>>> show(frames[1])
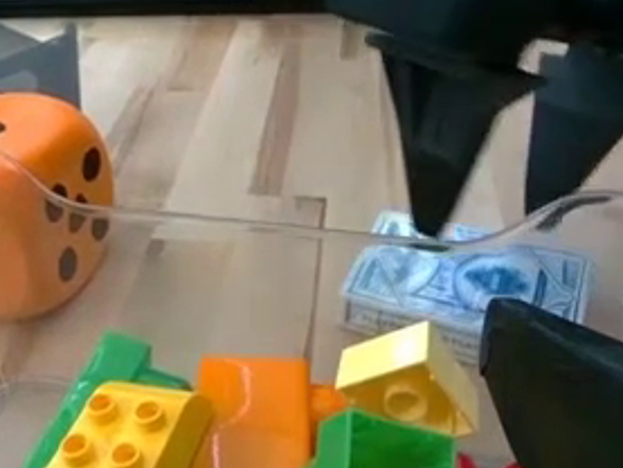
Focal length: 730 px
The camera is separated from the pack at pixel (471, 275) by 332 mm.
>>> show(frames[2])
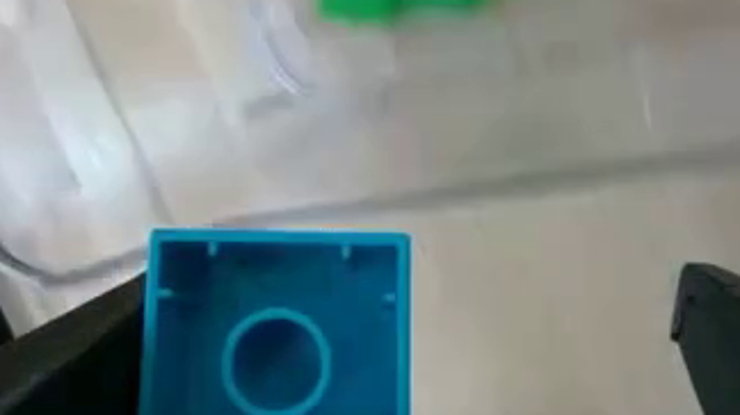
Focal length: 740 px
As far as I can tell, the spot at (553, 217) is 202 mm from the camera.
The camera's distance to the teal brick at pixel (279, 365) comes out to 85 mm.
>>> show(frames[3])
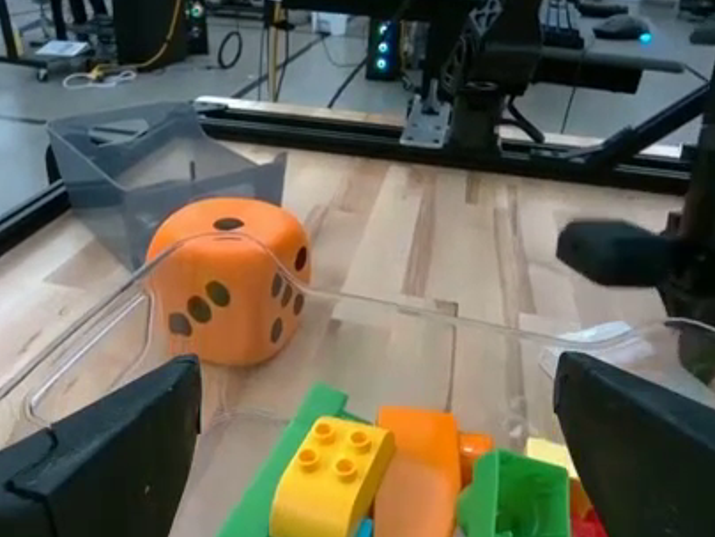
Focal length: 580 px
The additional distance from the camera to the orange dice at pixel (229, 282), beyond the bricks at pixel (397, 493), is 77 mm.
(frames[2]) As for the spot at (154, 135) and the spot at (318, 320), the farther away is the spot at (154, 135).
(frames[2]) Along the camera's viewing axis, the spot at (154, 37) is 248 mm out.
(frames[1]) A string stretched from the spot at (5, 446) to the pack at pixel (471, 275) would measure 205 mm.
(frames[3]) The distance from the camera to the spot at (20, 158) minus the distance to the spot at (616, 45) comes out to 1709 mm.
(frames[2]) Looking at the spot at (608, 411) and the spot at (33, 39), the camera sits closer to the spot at (608, 411).
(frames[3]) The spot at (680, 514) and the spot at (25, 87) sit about 4349 mm from each other.
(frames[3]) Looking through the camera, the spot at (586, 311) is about 434 mm away.
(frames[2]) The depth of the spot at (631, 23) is 175 mm.
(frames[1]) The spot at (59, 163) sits 302 mm from the camera.
